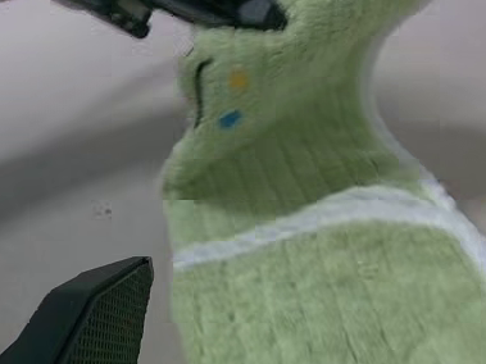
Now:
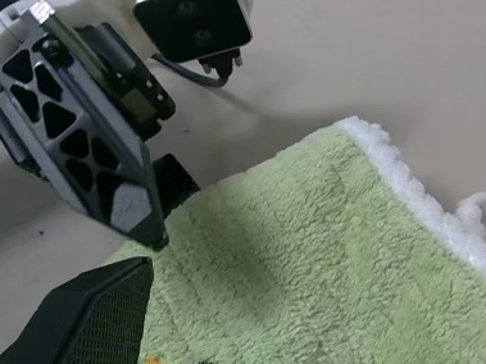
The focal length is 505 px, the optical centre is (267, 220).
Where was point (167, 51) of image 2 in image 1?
moved
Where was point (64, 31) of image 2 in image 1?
moved
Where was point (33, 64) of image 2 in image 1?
moved
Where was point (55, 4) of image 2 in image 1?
moved
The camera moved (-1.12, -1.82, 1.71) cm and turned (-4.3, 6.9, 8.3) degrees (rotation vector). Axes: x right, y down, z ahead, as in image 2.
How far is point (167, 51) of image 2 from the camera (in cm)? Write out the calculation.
Match in image 1: it moved, so can't triangulate
Depth by eye ≈ 19.1 cm
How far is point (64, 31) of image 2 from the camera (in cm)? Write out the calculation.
Match in image 1: it moved, so can't triangulate
Depth by eye ≈ 16.7 cm
